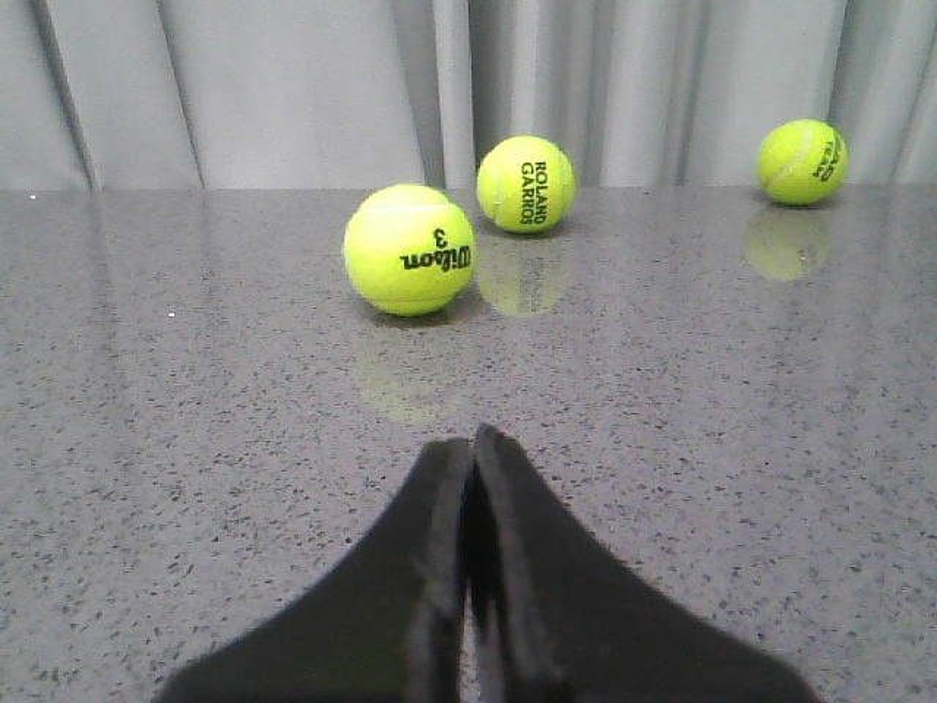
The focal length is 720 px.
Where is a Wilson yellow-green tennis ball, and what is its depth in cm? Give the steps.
Location: (407, 249)
Edge pixels: (343, 250), (473, 250)
Apparent size = 473 − 343 = 130 px
Real size ≈ 6.6 cm
Depth = focal length × real size ÷ apparent size = 720 × 6.6 ÷ 130 = 36.6 cm
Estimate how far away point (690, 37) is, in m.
0.611
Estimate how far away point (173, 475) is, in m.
0.258
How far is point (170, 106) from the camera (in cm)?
61.2
